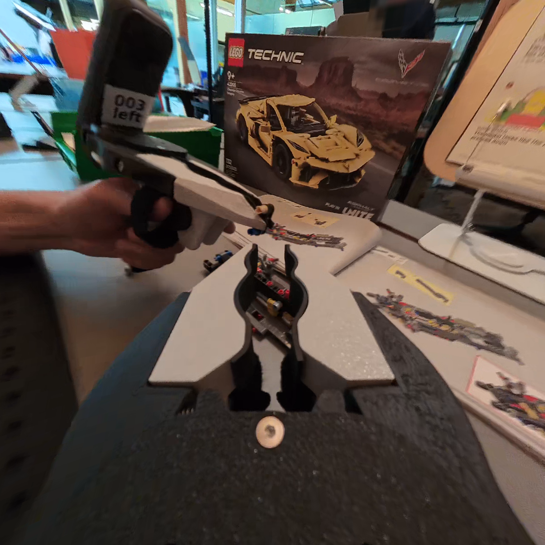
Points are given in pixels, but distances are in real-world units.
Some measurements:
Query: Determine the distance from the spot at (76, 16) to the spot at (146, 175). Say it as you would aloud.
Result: six hundred ninety-nine centimetres
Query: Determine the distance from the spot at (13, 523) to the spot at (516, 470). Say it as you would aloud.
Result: thirty centimetres
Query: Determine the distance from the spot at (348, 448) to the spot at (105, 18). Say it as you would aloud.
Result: twenty-five centimetres
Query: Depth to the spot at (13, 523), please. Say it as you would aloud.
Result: eleven centimetres
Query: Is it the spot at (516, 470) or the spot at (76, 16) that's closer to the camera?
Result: the spot at (516, 470)
